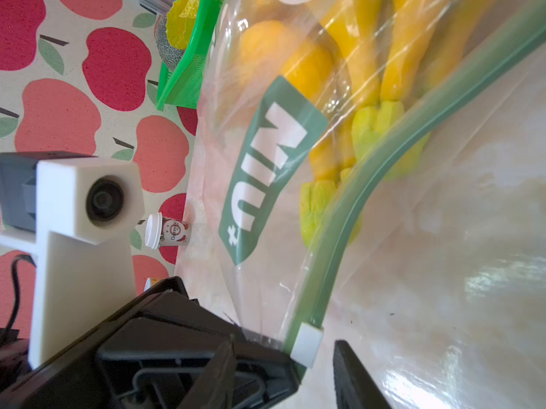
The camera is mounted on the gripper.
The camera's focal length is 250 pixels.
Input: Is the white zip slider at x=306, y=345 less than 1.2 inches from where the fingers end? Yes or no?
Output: Yes.
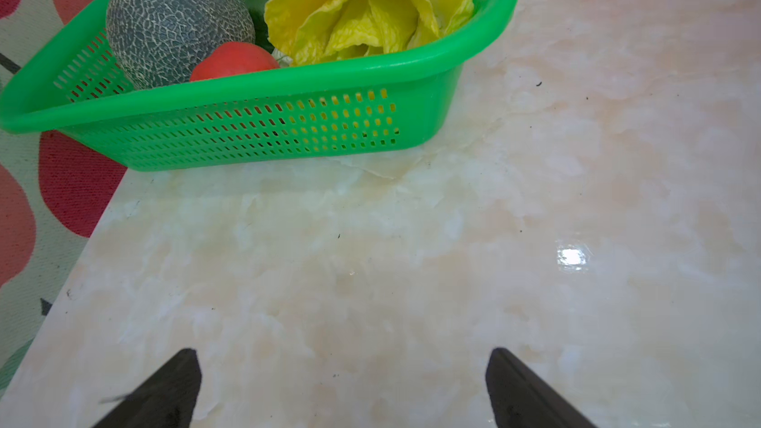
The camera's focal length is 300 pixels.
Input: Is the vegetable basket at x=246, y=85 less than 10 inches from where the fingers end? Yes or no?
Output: Yes.
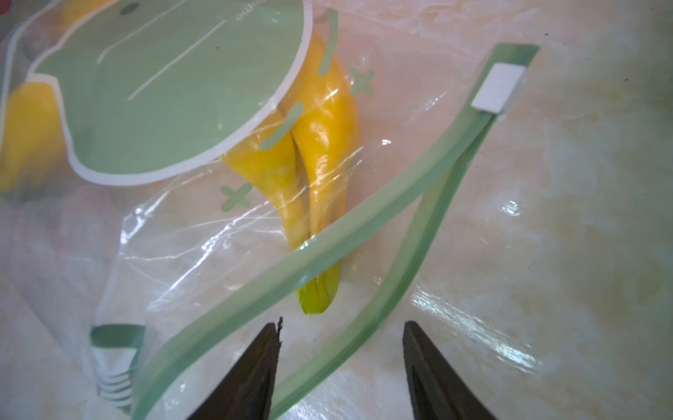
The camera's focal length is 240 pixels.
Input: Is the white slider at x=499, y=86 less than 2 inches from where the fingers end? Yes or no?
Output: No.
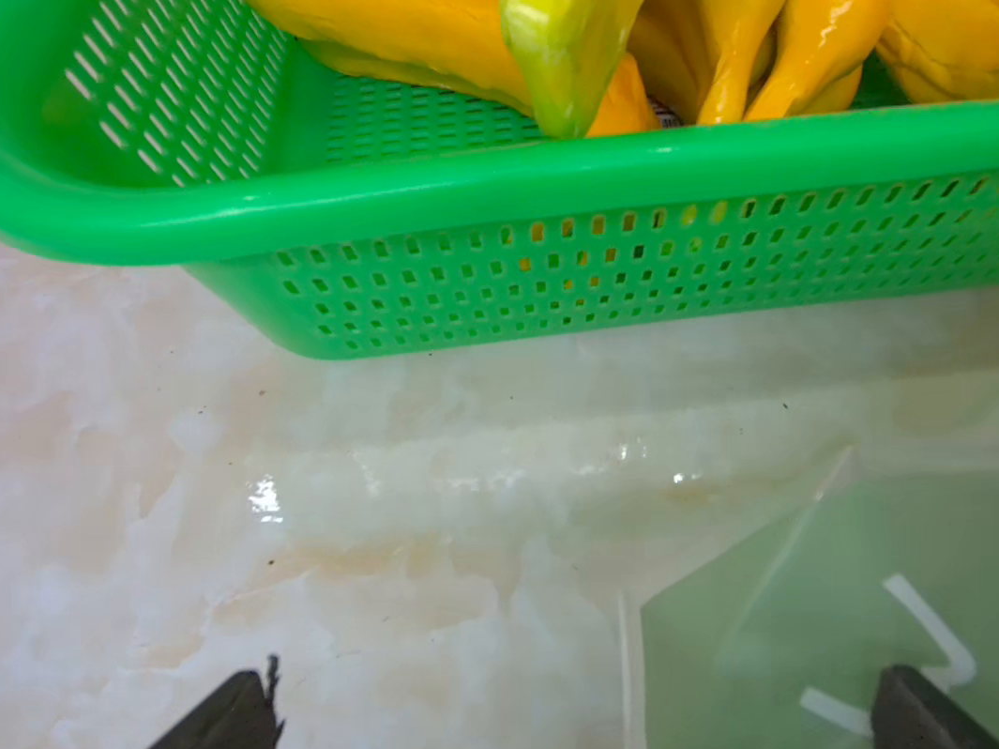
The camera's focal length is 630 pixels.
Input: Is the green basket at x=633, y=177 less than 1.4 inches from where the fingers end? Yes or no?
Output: No.
